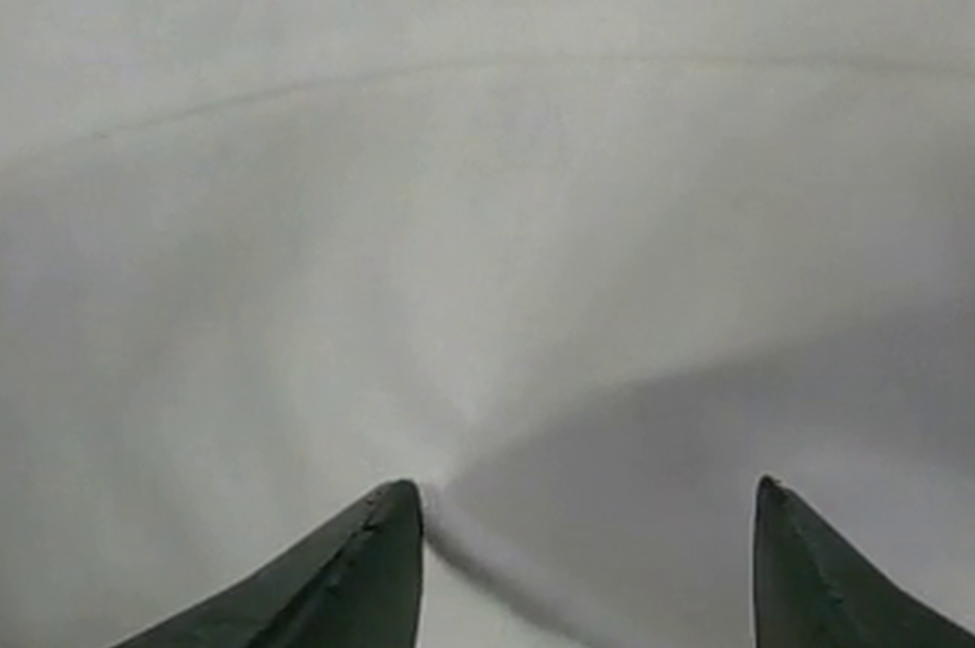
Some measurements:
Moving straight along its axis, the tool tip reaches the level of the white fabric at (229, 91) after 6 cm.
